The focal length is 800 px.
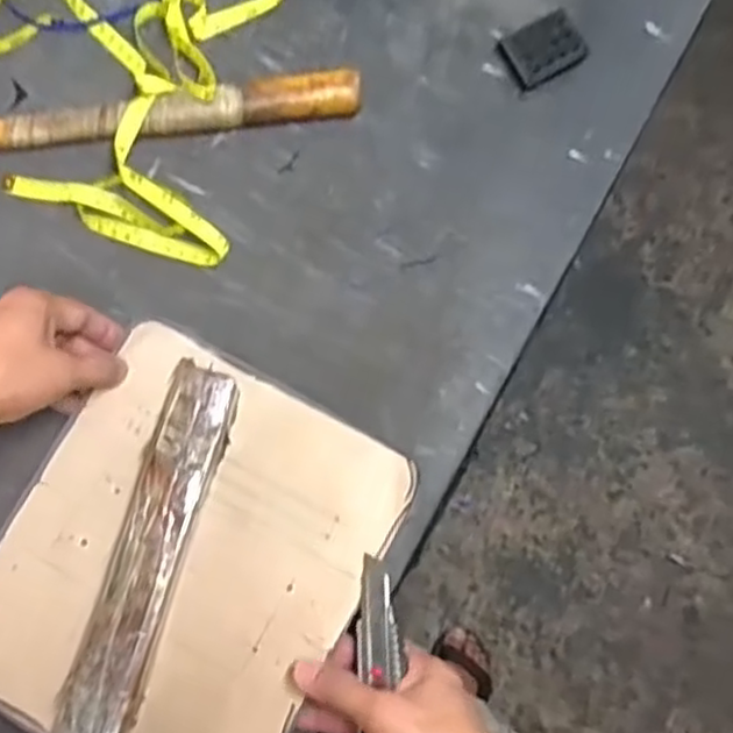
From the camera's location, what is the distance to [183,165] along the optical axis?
575 mm

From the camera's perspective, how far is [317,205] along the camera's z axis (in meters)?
0.587

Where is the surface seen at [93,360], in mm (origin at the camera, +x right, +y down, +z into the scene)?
(-166, -4, 473)

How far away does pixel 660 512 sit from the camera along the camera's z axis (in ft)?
5.002

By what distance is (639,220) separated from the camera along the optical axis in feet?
5.433

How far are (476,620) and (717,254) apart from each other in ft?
2.817

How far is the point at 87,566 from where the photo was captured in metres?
0.487

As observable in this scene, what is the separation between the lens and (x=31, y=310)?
443 mm

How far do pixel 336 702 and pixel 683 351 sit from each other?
1332 millimetres

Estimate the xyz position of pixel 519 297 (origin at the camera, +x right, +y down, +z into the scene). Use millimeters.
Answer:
(104, -46, 586)

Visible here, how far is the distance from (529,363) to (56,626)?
1169mm

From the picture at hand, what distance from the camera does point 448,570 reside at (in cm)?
141.7

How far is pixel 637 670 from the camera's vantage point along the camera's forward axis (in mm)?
1451

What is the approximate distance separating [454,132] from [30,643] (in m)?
0.460

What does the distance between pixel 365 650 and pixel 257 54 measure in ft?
1.419

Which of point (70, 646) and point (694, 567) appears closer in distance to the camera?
point (70, 646)

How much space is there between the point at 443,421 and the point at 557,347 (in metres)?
1.037

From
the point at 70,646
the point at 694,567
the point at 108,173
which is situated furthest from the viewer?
the point at 694,567

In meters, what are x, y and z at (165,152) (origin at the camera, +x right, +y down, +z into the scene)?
(-0.144, -0.150, 0.572)

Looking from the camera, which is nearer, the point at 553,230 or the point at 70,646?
the point at 70,646

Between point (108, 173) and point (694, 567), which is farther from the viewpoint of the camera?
point (694, 567)

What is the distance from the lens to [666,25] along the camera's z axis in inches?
26.47

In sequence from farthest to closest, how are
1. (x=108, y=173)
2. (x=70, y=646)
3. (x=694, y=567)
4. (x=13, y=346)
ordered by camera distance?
(x=694, y=567), (x=108, y=173), (x=70, y=646), (x=13, y=346)
